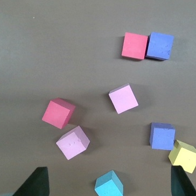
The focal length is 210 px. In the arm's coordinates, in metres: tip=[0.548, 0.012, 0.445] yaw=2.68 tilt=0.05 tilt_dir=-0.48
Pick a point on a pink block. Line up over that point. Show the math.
Pink block: at (122, 98)
Going straight down, the gripper lands at: (125, 98)
Offset right in the image ≈ -0.006 m
Offset up in the image ≈ 0.000 m
Image right, in the arm's axes = (cos(yaw), sin(yaw)) = (cos(2.68), sin(2.68)) = (-0.895, 0.445)
Image up, in the arm's axes = (-sin(yaw), cos(yaw)) = (-0.445, -0.895)
Move = offset right * image right + offset up * image up = -0.006 * (-0.895, 0.445) + 0.000 * (-0.445, -0.895) = (0.005, -0.003) m
New position = tip + move = (0.548, 0.012) + (0.005, -0.003) = (0.553, 0.009) m
Length of the move = sqrt(0.005^2 + (-0.003)^2) = 0.006 m
Lined up to begin with (within 0.02 m)? 0.006 < 0.02, so yes
